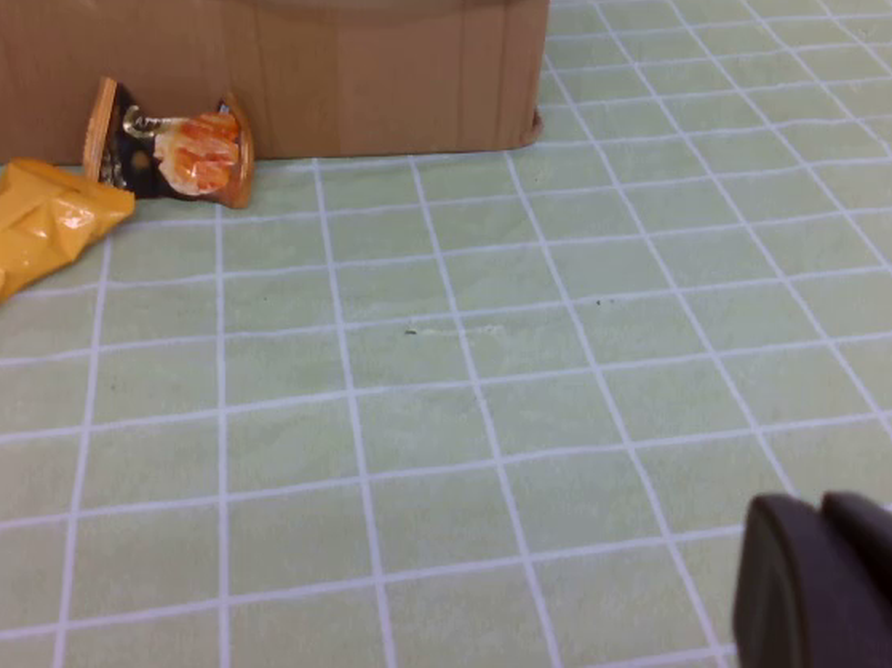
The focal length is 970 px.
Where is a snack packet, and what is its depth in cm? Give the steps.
Pixel: (179, 157)
Edge pixels: (88, 133), (252, 155)
Size in pixels = √((252 − 88)² + (155 − 133)²) = 165 px
Actual size ≈ 7.5 cm
Depth = focal length × actual size ÷ size in pixels = 970 × 7.5 ÷ 165 = 44.1 cm
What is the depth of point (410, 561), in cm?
32.2
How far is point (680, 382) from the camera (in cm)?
38.7
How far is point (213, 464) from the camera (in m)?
0.350
